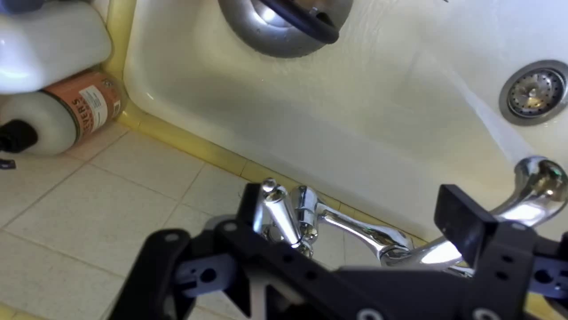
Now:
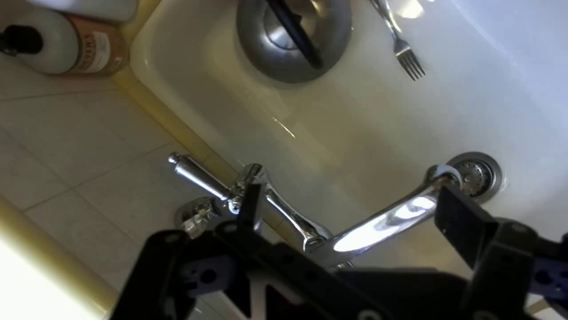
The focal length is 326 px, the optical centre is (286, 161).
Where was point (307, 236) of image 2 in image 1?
[380, 247]
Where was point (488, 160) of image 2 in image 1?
[556, 65]
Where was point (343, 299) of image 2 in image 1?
on the gripper
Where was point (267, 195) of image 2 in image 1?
[325, 217]
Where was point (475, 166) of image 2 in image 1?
[541, 76]
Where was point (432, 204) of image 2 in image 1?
[538, 212]
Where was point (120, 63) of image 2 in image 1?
[121, 105]
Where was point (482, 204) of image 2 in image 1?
[555, 116]
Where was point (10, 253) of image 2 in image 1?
out of view
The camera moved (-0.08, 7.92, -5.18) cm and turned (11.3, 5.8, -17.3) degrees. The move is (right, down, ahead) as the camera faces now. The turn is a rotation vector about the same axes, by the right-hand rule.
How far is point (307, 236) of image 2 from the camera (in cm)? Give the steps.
Match in image 1: (380, 247)
Lens distortion: small
Without the rotation = (380, 247) rotated by (-11.3, -5.8, 17.3) degrees = (310, 338)
Parallax in y = 338 - 236 = 102 px
Pixels from centre = 338 - 161 = 177 px
Depth = (focal length · move down - pixels from centre · move ahead) / parallax = (326 · 7.92 - 177 · (-5.18)) / 102 = (2581.92 - (-916.86)) / 102 = 3498.78 / 102 = 34.3 cm
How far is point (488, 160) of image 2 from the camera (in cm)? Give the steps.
Match in image 1: (556, 65)
Lens distortion: small
Without the rotation = (556, 65) rotated by (-11.3, -5.8, 17.3) degrees = (507, 207)
Parallax in y = 207 - 160 = 47 px
Pixels from centre = 207 - 161 = 46 px
Depth = (focal length · move down - pixels from centre · move ahead) / parallax = (326 · 7.92 - 46 · (-5.18)) / 47 = (2581.92 - (-238.28)) / 47 = 2820.2 / 47 = 60.0 cm
